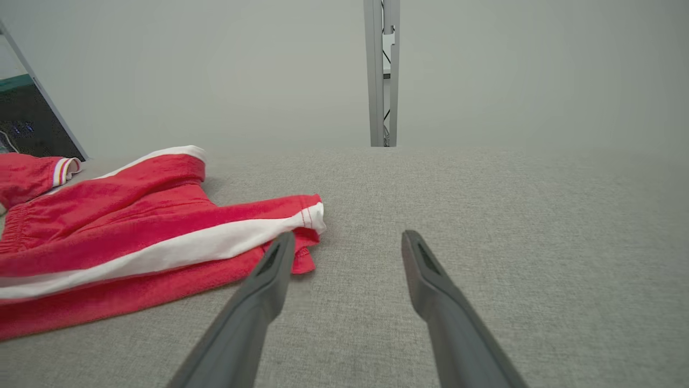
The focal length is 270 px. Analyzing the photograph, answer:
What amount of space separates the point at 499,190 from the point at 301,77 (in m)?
0.528

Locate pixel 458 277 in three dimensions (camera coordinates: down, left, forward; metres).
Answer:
(0.042, -0.078, 0.179)

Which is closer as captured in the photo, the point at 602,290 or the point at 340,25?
the point at 602,290

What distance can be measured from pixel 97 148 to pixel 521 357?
3.875 feet

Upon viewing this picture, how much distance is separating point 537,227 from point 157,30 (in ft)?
2.737

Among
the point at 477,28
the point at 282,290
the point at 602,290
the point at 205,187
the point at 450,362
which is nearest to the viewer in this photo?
the point at 450,362

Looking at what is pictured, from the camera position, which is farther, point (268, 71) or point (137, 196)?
point (268, 71)

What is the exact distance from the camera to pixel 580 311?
154 mm

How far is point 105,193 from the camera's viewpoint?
0.245 metres

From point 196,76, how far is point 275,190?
56.4 cm

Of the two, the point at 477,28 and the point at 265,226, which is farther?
the point at 477,28

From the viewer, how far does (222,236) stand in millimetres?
189

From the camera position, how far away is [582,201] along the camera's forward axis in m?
0.238

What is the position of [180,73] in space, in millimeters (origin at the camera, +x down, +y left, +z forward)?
(-355, 411, 653)

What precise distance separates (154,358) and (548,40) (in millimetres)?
745

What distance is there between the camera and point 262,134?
0.719m

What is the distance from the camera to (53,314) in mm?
173

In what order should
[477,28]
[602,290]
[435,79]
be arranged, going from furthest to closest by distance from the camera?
1. [435,79]
2. [477,28]
3. [602,290]

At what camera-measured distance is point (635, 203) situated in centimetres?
23.1

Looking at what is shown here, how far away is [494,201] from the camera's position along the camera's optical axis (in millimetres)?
244

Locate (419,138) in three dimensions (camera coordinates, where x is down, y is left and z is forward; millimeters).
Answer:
(-193, -189, 666)

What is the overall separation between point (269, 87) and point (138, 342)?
619 millimetres

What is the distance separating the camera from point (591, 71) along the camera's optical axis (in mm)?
508
